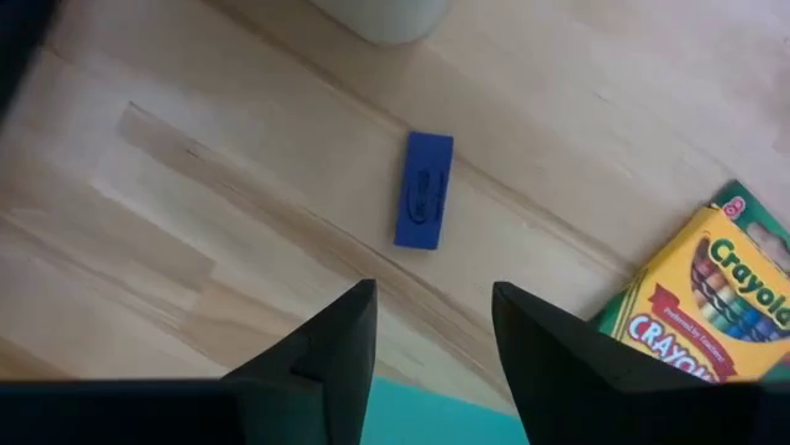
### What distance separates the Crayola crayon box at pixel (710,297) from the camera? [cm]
around 17.4 centimetres

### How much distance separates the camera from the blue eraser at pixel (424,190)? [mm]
around 177 millimetres

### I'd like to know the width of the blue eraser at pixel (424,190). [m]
around 0.020 metres

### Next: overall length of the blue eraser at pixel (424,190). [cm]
around 5.0 centimetres

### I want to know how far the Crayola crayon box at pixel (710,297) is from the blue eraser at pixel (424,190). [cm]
around 13.5 centimetres

